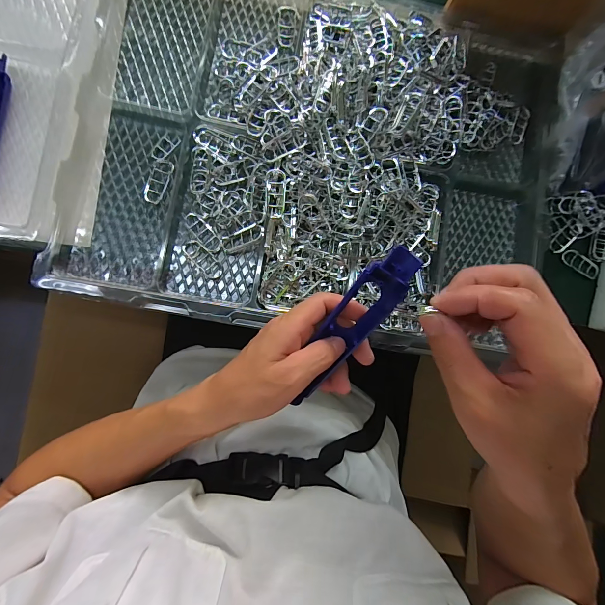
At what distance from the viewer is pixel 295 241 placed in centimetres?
35.4

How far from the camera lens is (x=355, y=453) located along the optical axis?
14.29 inches

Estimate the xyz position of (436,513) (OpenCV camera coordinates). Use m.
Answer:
(0.300, 0.469, 0.738)

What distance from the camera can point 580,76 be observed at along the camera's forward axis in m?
0.36

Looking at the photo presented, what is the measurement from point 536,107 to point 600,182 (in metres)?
0.13

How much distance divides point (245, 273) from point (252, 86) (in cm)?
21.4

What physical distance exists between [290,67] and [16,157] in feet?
1.07

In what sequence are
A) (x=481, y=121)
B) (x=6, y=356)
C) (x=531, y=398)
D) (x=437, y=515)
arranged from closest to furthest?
(x=531, y=398)
(x=481, y=121)
(x=6, y=356)
(x=437, y=515)

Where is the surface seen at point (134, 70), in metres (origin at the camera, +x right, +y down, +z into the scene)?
(-0.200, -0.276, 0.358)

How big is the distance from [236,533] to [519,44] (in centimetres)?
64.8

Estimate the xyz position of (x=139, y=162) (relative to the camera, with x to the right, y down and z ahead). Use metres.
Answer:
(-0.188, -0.163, 0.355)

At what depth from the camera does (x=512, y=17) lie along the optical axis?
386 millimetres

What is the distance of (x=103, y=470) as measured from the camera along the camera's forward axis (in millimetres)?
292

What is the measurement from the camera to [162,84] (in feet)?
1.18

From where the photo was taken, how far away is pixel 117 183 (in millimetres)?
351

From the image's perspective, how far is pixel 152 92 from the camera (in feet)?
1.18

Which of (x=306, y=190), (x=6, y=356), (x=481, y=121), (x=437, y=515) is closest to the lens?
(x=306, y=190)

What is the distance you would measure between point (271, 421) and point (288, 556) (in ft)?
0.39

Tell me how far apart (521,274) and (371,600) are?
0.26m

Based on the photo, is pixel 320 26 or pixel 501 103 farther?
pixel 501 103

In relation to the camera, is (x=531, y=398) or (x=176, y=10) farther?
(x=176, y=10)

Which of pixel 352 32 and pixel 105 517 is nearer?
pixel 105 517

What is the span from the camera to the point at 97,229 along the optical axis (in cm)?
35.2
